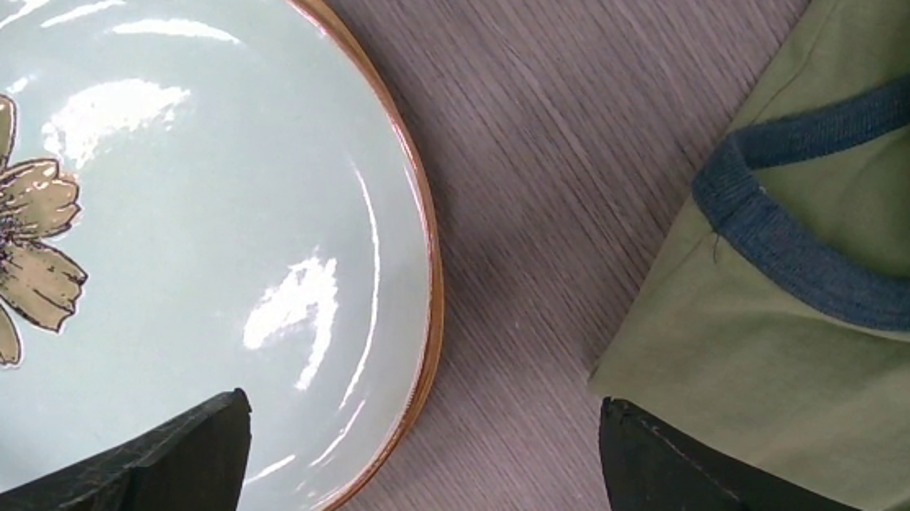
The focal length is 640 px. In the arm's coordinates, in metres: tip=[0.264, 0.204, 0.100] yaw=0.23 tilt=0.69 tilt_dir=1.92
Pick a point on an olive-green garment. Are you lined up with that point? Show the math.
Olive-green garment: pixel (824, 254)
Where the gripper would land, going straight down: (442, 358)
Offset right in the picture ≈ 0.110 m
Offset up in the picture ≈ 0.035 m
Picture right, in the arm's axes = (cos(yaw), sin(yaw)) = (cos(0.23), sin(0.23)) = (0.974, 0.228)
Picture up, in the arm's axes = (-sin(yaw), cos(yaw)) = (-0.228, 0.974)
Move = offset right × picture right + offset up × picture up = 0.110 × (0.974, 0.228) + 0.035 × (-0.228, 0.974) = (0.099, 0.059) m
Target = tip + move = (0.264, 0.204) + (0.099, 0.059) = (0.363, 0.263) m
Length of the move = √(0.099² + 0.059²) = 0.115 m
Lined up (within 0.02 m)? 0.115 ≥ 0.02, so no
